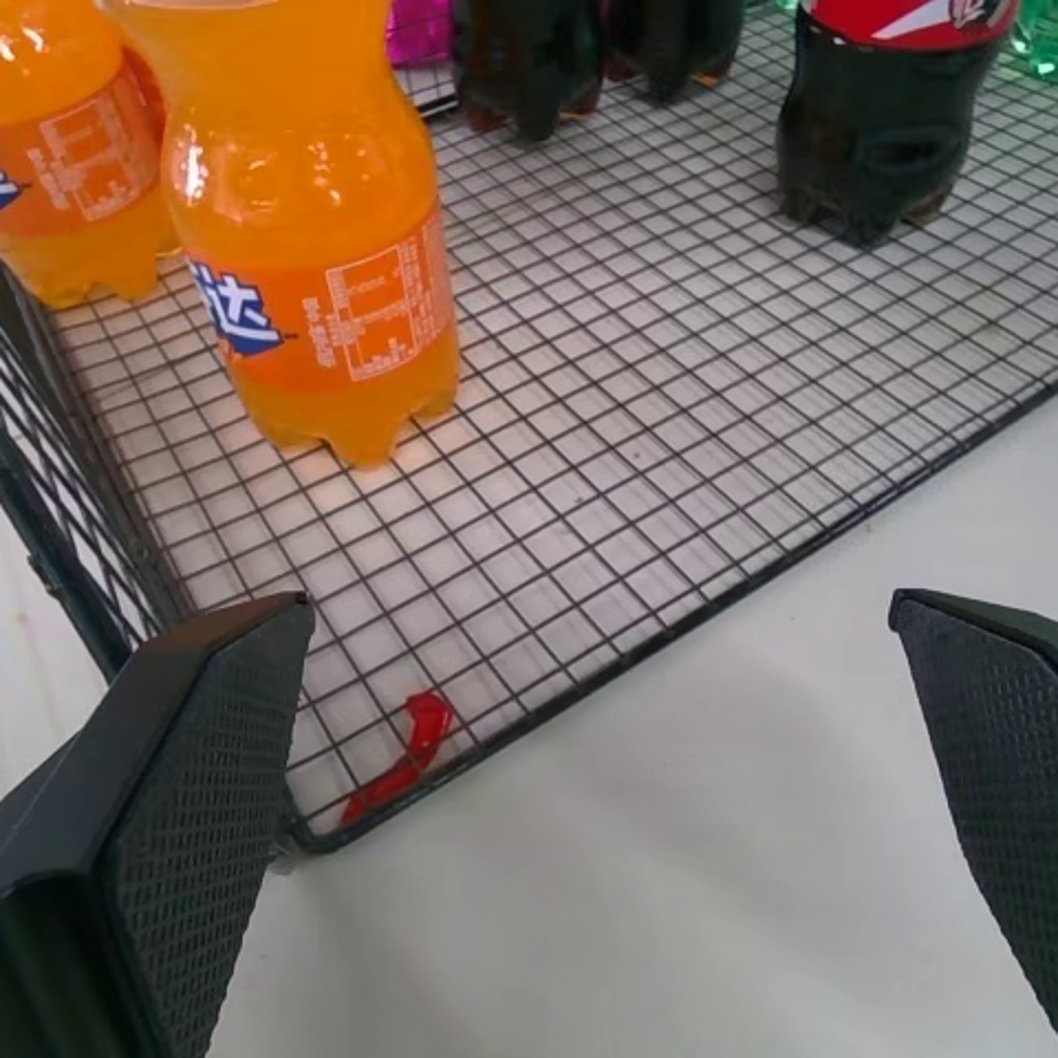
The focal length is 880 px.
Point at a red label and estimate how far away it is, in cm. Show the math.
Pixel: (300, 329)
Edges: (217, 327), (449, 285)
Size in pixels = √((449 - 217)² + (327 - 285)²) = 236 px
True size ≈ 5.7 cm
Distance = focal length × true size / size in pixels = 880 × 5.7 / 236 = 21.3 cm
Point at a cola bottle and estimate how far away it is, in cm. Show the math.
Pixel: (889, 71)
Edges: (787, 98), (970, 127)
Size in pixels = √((970 - 787)² + (127 - 98)²) = 185 px
True size ≈ 5.5 cm
Distance = focal length × true size / size in pixels = 880 × 5.5 / 185 = 26.2 cm
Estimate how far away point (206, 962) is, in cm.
7.2
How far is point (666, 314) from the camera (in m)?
0.272
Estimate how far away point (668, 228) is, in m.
0.301
